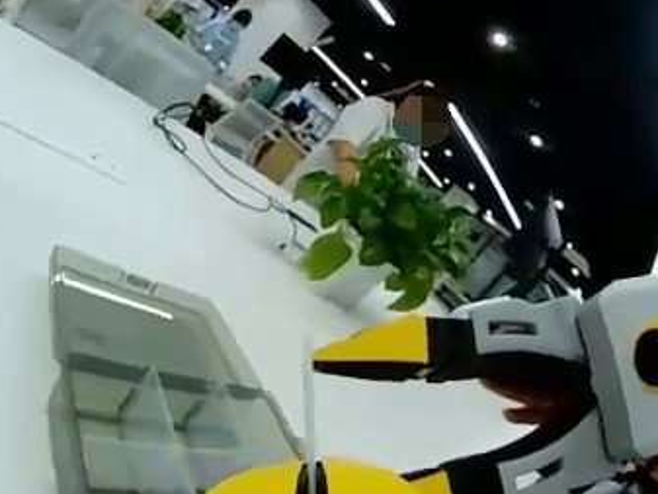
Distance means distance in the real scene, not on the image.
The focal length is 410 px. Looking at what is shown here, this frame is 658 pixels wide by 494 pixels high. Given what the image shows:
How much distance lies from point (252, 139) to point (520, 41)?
8.873 ft

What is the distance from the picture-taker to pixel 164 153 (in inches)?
29.81

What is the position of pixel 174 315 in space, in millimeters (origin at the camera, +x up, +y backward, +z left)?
(-55, -319, 127)

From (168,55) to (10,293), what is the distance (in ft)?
3.327

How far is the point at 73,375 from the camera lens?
0.189 metres

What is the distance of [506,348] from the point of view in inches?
6.27

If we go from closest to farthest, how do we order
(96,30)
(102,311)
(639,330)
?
(639,330) < (102,311) < (96,30)

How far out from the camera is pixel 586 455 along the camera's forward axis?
0.442ft

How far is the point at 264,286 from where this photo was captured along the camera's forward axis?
0.597 metres

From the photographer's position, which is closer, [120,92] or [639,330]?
[639,330]

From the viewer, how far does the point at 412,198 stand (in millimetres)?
722

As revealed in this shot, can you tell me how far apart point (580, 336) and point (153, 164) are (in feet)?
2.214

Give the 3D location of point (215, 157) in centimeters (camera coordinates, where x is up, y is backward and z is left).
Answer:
(24.5, -106.0, 30.1)

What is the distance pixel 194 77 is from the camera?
3.640ft

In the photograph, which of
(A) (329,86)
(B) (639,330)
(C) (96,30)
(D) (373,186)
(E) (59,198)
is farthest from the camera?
(A) (329,86)

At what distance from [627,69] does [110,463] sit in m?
3.788

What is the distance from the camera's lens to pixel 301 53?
12.359ft

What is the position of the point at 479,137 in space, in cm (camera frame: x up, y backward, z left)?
(154.8, -536.2, -210.0)

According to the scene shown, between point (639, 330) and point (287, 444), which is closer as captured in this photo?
point (639, 330)

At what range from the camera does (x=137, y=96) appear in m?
1.020

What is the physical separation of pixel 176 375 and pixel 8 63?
68.4cm

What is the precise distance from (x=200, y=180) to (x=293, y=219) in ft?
1.175

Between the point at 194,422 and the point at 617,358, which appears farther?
the point at 194,422
